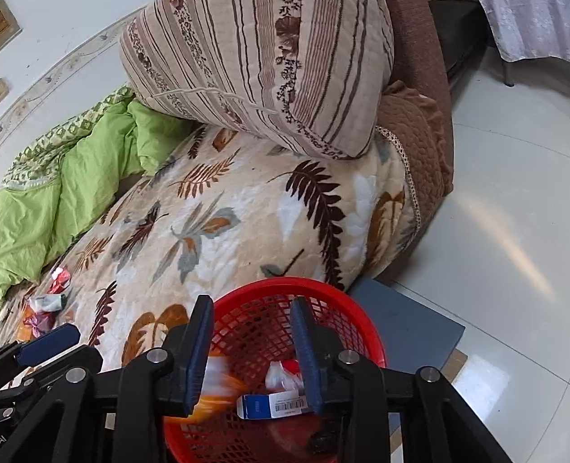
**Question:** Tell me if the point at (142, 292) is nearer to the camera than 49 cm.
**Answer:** Yes

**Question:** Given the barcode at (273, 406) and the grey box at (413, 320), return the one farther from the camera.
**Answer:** grey box

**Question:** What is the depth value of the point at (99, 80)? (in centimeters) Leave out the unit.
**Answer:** 83.4

